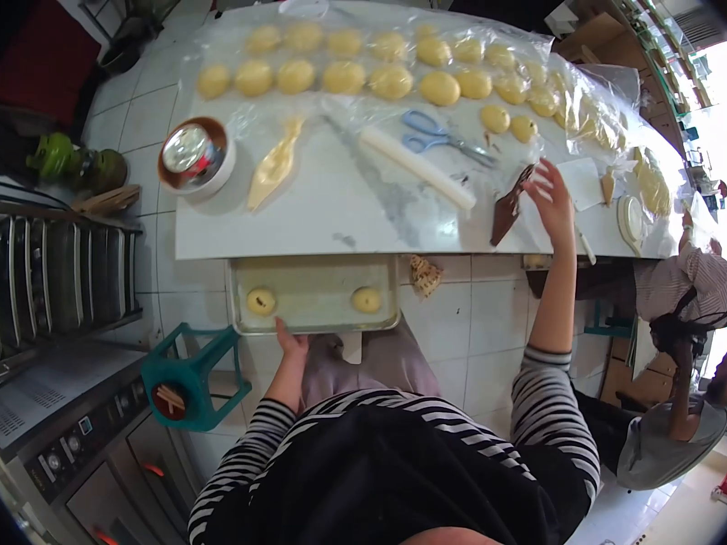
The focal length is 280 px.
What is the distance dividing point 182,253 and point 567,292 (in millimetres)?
609

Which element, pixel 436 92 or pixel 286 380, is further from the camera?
pixel 286 380

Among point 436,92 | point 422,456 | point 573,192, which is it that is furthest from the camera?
point 573,192

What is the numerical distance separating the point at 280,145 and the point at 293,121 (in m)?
0.04

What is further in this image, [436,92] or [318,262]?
[318,262]

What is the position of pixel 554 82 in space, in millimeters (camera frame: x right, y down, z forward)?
(465, -472, 446)

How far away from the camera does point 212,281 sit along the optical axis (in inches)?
45.90

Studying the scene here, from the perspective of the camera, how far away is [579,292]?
1049mm

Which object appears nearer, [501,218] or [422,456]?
[422,456]

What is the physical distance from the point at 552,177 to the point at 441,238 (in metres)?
0.22

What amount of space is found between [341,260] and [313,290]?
0.10 m

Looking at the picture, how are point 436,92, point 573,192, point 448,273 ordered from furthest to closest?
1. point 448,273
2. point 573,192
3. point 436,92

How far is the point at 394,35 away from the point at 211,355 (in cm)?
111.4

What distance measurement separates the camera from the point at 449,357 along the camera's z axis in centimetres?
137.4

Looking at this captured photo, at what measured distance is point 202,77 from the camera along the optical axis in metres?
0.36

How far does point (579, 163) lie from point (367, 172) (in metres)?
0.53

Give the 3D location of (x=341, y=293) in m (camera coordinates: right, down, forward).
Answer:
(-0.051, 0.050, 0.651)

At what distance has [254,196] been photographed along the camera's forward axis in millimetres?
402

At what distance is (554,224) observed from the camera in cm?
32.7

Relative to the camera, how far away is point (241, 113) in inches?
15.93

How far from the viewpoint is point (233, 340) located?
3.374 feet

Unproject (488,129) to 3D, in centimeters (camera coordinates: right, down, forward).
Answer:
(24.6, -28.4, 46.3)

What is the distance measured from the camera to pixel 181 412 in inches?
27.40
